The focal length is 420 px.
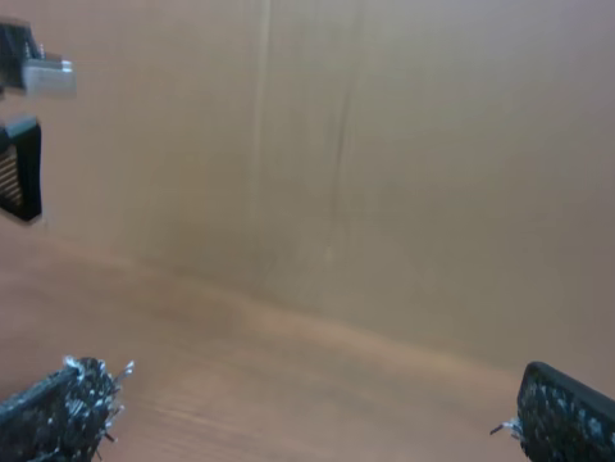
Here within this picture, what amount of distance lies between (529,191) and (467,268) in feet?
0.430

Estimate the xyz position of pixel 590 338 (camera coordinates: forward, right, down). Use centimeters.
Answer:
(53.7, 37.5, 14.2)

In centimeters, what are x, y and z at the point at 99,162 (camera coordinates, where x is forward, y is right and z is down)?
(78.2, -38.7, -12.8)

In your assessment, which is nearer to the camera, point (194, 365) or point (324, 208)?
point (194, 365)

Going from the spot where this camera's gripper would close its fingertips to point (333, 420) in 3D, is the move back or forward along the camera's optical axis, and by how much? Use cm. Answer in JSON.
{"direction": "forward", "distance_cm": 41.6}

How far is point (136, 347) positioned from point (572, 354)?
0.604 meters

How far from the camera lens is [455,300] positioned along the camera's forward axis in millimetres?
593

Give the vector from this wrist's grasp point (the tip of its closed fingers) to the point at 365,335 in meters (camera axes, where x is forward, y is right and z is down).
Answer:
(0.566, 0.091, 0.132)

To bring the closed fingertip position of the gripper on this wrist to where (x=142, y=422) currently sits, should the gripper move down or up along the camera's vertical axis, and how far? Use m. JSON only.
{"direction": "down", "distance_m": 0.183}

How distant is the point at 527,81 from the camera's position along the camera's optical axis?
0.491 metres

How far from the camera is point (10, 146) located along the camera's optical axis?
0.926 ft

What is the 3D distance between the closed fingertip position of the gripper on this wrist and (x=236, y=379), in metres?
0.504

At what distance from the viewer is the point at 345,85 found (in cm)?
57.3

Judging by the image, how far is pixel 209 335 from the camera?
0.645 metres

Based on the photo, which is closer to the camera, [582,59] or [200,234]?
[582,59]

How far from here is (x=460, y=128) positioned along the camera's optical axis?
532 millimetres

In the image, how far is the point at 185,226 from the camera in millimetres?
743

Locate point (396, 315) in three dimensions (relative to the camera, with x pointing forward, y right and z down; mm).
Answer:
(632, 136, 128)

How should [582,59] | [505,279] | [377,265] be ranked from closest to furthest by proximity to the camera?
[582,59]
[505,279]
[377,265]

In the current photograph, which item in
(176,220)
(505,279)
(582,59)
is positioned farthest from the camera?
(176,220)

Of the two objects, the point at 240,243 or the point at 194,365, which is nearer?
the point at 194,365

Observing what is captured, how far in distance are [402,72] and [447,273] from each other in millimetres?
283

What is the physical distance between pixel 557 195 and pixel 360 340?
0.353 meters

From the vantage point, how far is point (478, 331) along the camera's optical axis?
59.2cm

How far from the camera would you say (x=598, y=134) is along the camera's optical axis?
0.477m

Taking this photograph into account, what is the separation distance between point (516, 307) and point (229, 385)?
1.318 feet

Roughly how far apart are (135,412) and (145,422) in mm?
20
